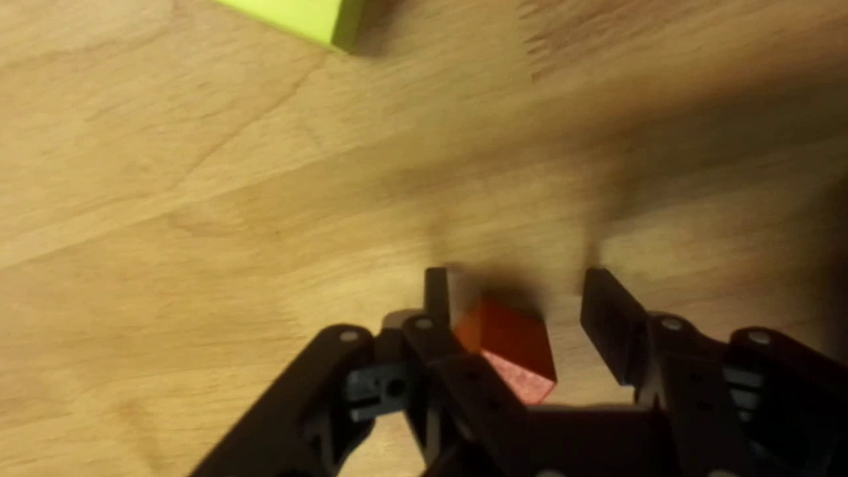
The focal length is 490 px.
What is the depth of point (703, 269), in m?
0.167
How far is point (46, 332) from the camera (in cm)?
21.5
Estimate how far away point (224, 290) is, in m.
0.194
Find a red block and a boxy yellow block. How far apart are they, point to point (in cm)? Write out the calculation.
Red block: at (499, 333), depth ≈ 16.5 cm
Boxy yellow block: at (322, 20), depth ≈ 11.8 cm
Offset across the image ≈ 9.9 cm
Depth offset = 16.5 − 11.8 = 4.7 cm
Total distance = √(offset across the image² + depth offset²) = √(9.9² + 4.7²) = 11.0 cm
